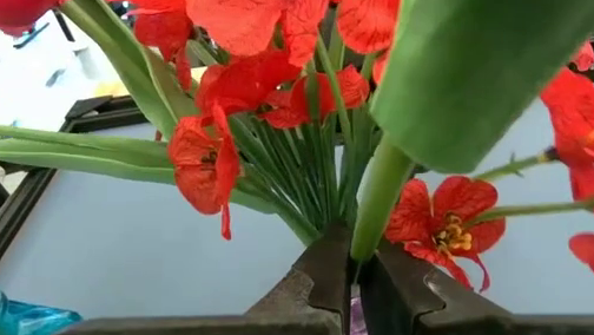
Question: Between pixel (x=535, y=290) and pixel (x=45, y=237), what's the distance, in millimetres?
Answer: 510 millimetres.

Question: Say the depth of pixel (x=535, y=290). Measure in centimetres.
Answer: 31.7 centimetres.

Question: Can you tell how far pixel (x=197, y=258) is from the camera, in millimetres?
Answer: 394 millimetres.

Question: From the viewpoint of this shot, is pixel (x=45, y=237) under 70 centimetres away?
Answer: Yes.

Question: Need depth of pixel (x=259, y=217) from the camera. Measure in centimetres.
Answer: 43.0 centimetres.

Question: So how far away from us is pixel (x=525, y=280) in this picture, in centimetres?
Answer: 32.6 centimetres.

